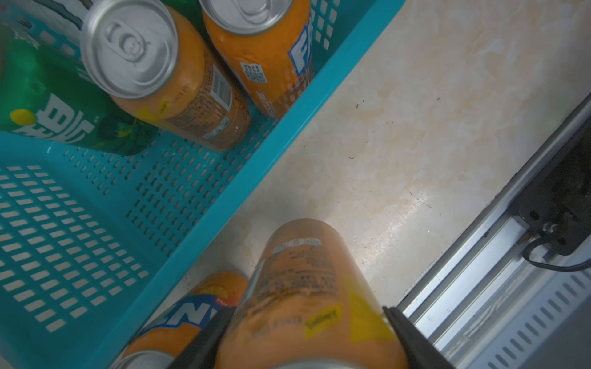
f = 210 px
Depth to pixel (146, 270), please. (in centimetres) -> roughly 21.9 cm
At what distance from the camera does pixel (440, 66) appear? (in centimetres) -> roughly 21.5 cm
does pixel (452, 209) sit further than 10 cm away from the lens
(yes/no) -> yes
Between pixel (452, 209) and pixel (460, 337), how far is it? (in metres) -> roughly 0.129 m
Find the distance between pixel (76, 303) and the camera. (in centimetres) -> roughly 16.7 cm
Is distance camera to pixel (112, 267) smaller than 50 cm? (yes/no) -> yes
